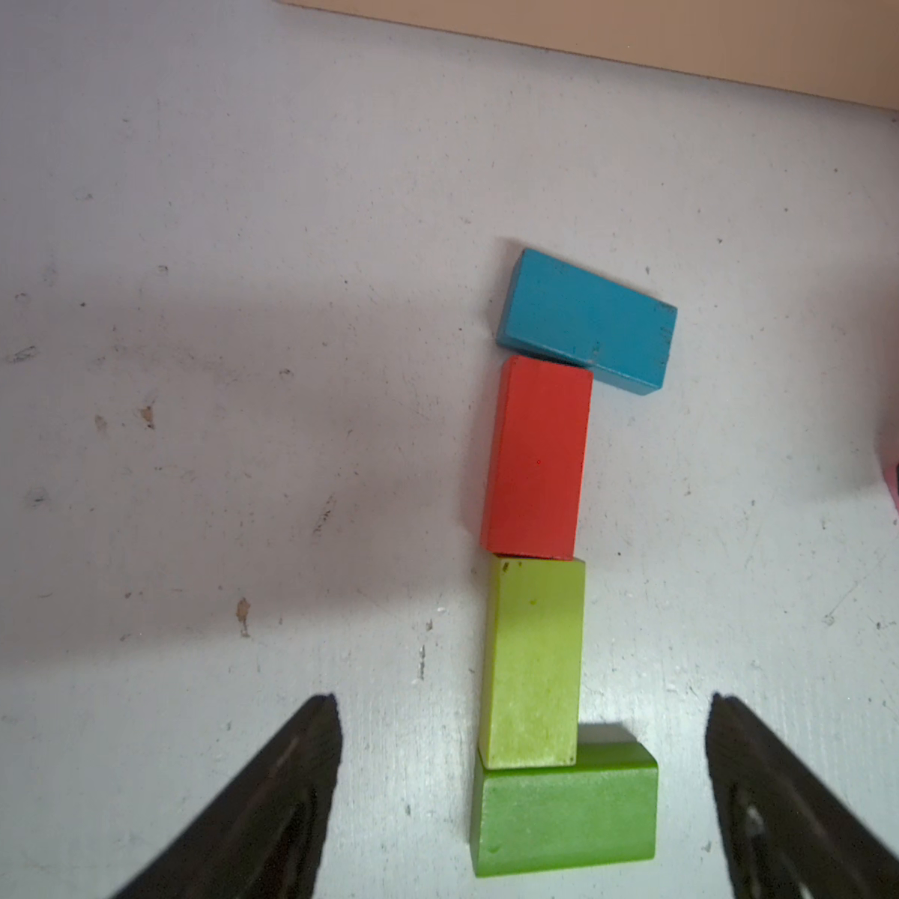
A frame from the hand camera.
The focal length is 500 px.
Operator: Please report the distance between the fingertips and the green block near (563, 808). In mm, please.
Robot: 85 mm.
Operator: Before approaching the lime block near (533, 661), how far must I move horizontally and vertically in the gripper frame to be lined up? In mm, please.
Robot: Go 4 mm to the right and 40 mm down.
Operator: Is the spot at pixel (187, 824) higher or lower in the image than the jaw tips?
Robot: The spot at pixel (187, 824) is lower in the image.
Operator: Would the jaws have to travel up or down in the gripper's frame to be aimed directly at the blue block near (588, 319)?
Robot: For pointing at the blue block near (588, 319), the required vertical shift in the tool frame is up.
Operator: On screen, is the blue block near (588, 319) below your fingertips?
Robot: No.
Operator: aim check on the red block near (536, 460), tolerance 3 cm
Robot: yes
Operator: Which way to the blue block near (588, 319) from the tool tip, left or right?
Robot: I'd say right.
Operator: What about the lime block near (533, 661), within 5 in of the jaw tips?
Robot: yes
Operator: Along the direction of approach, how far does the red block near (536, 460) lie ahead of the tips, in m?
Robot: 0.078 m in the pointing direction.
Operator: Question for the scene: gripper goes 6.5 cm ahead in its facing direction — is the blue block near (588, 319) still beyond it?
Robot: yes
